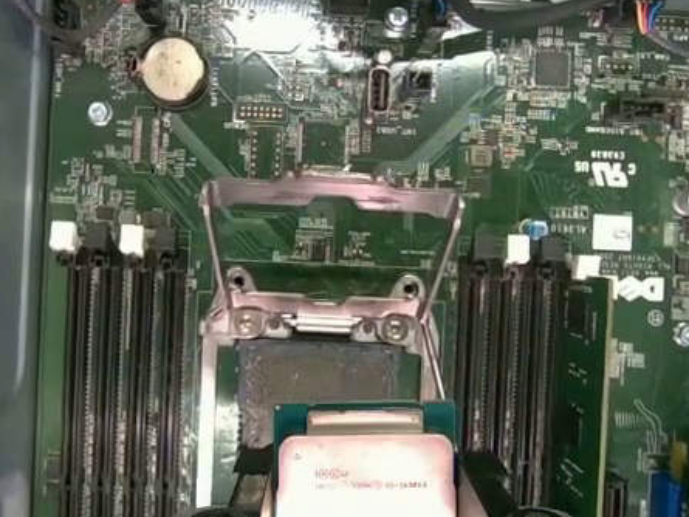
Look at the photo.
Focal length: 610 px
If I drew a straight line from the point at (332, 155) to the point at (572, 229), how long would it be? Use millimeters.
About 83 mm, straight-line.

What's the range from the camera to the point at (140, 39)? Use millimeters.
Estimated at 195 mm.

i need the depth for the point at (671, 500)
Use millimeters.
The point at (671, 500) sits about 197 mm away.

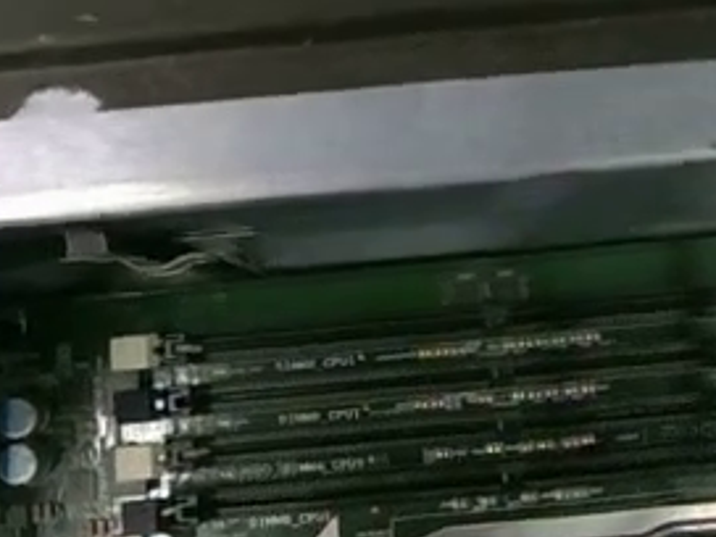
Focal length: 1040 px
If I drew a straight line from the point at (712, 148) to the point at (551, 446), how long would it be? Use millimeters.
About 152 mm, straight-line.

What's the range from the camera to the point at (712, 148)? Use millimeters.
Estimated at 66 mm.

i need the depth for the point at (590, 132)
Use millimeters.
The point at (590, 132) sits about 66 mm away.

